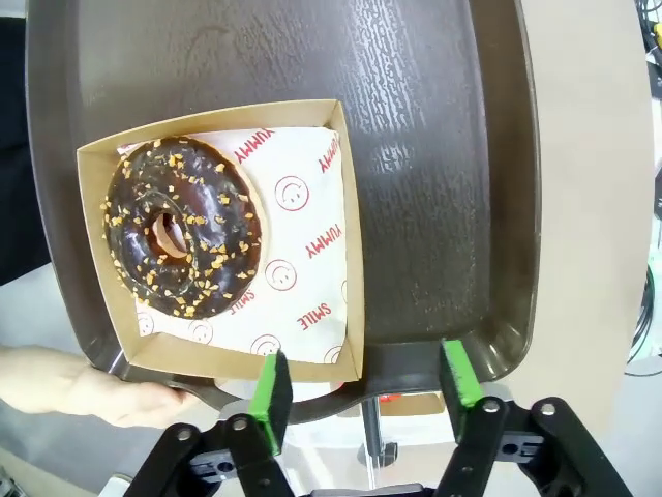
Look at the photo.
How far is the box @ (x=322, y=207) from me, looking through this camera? It's 0.172 meters away.
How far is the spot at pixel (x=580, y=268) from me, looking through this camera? It's 0.395 meters away.
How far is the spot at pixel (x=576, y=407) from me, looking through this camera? It's 0.461 meters away.
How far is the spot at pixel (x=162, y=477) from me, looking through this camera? It's 0.082 meters away.
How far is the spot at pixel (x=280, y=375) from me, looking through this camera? It's 0.136 meters away.
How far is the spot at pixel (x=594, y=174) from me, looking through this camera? It's 0.356 meters away.
